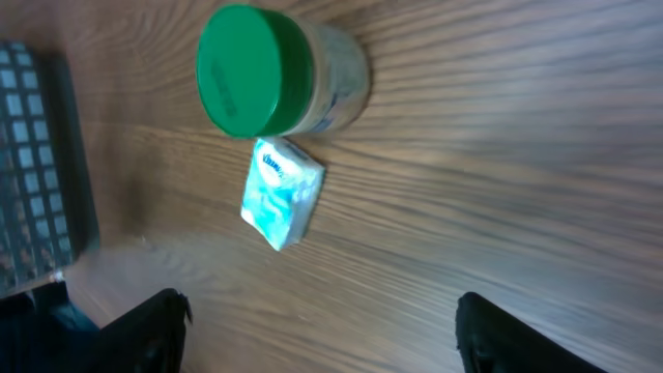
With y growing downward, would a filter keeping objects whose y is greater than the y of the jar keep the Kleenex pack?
yes
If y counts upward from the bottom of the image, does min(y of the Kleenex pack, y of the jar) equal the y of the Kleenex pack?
yes
